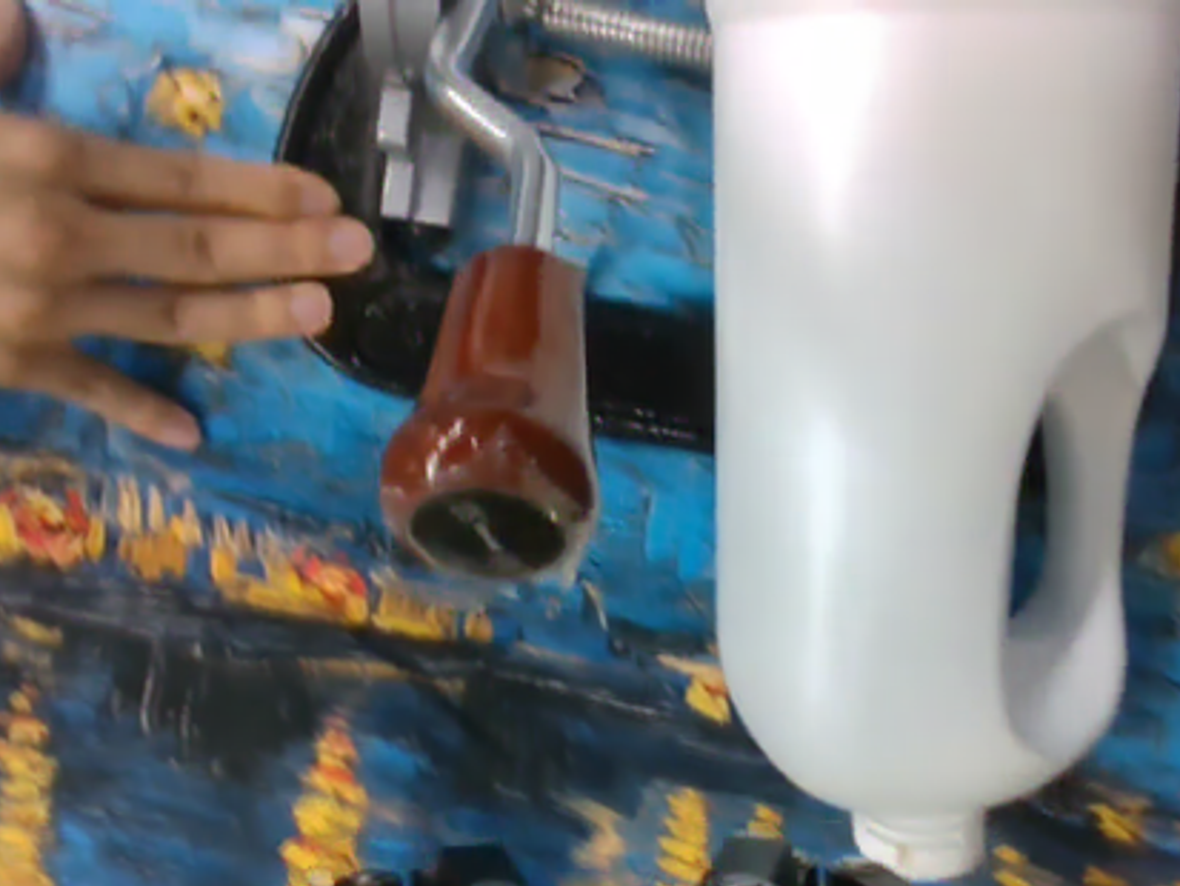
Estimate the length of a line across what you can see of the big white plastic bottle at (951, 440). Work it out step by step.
True size: about 12.4 cm
Endpoints: (718, 440), (1130, 440)
Apparent size = 1130 - 718 = 412 px
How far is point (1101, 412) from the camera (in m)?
0.374
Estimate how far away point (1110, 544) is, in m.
0.397
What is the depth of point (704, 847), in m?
0.457
